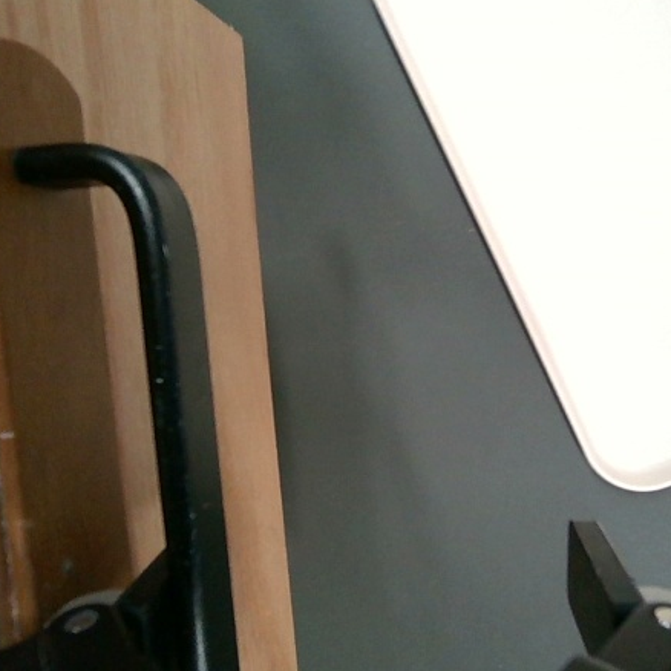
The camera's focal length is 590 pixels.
**Question:** Report fingertip-to-handle at [175, 420] range. Answer in inches. No need to be exact.
**Answer:** 3 inches.

